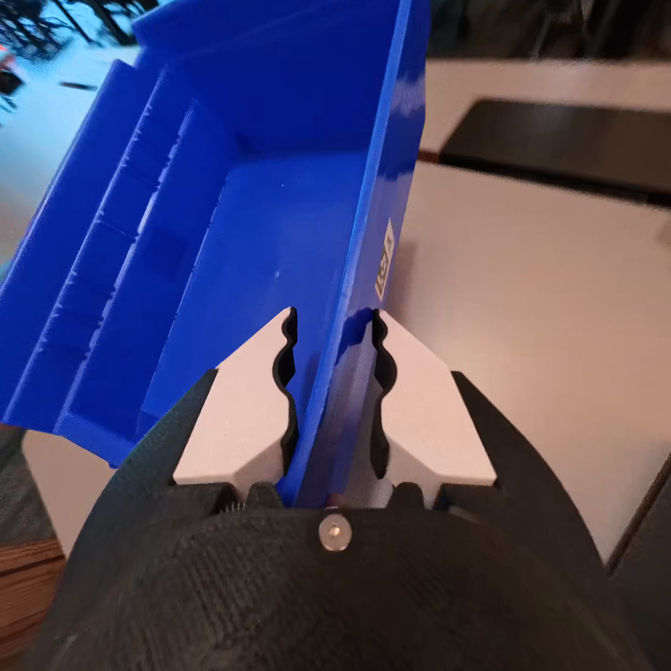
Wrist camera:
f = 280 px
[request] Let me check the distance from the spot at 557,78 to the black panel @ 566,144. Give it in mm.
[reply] 108 mm
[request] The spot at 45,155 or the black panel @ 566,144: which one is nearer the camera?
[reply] The black panel @ 566,144
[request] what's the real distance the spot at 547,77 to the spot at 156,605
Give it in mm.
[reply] 524 mm
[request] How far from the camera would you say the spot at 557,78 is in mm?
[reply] 325 mm
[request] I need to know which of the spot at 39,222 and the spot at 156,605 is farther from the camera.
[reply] The spot at 39,222
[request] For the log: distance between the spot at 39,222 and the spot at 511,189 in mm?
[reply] 390 mm
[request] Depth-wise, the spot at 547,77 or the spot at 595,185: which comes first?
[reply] The spot at 595,185
